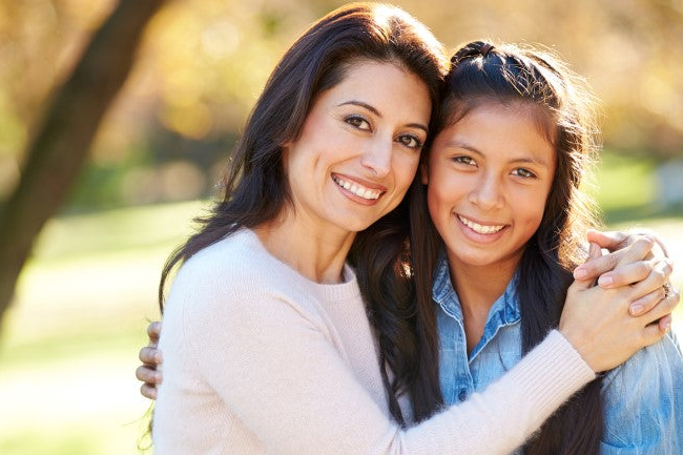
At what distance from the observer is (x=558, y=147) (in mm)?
3296

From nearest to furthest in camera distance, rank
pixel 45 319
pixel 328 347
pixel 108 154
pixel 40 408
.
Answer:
pixel 328 347, pixel 40 408, pixel 45 319, pixel 108 154

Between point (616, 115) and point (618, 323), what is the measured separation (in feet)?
49.5

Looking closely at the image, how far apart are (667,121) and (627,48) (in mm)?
1319

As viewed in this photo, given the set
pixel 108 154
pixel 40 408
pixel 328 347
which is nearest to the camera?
pixel 328 347

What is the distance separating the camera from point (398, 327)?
3418 millimetres

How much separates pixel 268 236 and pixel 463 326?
74 cm

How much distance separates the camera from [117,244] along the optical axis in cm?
3257

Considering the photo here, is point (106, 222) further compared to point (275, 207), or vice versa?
point (106, 222)

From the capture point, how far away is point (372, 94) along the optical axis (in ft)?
10.1

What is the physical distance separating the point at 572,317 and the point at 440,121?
2.57ft

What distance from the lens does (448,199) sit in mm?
3313

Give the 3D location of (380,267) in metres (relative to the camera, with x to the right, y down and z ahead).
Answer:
(0.13, 0.14, 3.53)

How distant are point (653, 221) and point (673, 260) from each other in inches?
894

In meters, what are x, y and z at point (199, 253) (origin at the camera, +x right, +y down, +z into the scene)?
(-0.41, 0.08, 2.98)

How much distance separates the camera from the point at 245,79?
29.9 feet

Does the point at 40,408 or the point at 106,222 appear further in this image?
the point at 106,222

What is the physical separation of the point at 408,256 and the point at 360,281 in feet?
0.77

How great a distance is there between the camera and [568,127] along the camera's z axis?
3.30m

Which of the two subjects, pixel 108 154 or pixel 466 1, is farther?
pixel 108 154

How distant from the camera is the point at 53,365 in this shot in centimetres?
1419

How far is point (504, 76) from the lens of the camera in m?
3.28

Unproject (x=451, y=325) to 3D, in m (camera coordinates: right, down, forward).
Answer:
(0.37, 0.33, 3.46)
